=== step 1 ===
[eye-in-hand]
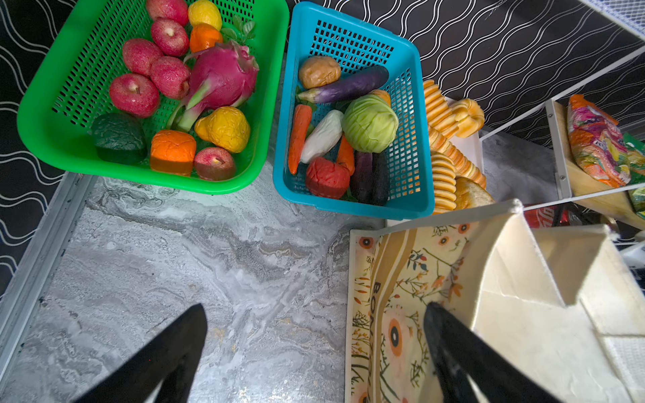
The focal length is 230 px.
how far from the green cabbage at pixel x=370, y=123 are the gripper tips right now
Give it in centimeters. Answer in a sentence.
It's 32.8 centimetres.

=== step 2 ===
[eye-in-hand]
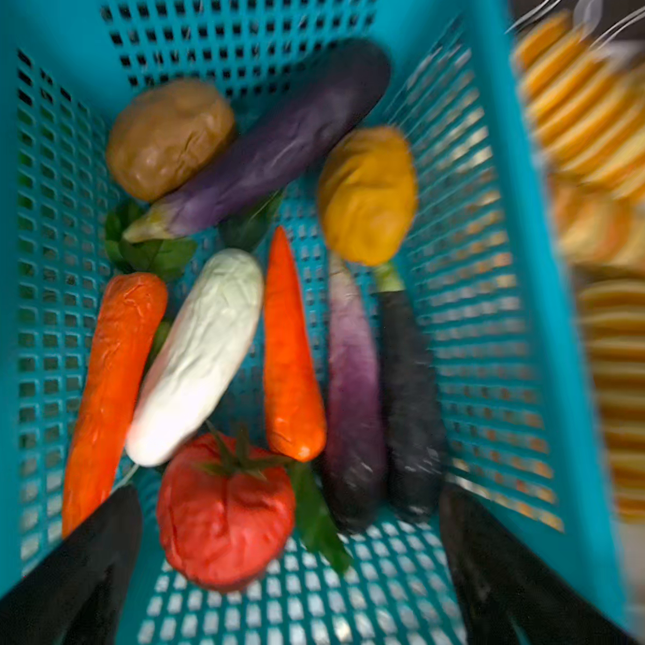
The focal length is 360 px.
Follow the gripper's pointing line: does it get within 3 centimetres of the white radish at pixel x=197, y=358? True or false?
False.

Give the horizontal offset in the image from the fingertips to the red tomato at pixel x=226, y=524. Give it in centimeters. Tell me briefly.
Approximately 3.0 centimetres left.

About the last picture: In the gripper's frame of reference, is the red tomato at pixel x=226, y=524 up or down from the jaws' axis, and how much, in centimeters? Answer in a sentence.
It's 8.0 centimetres down.

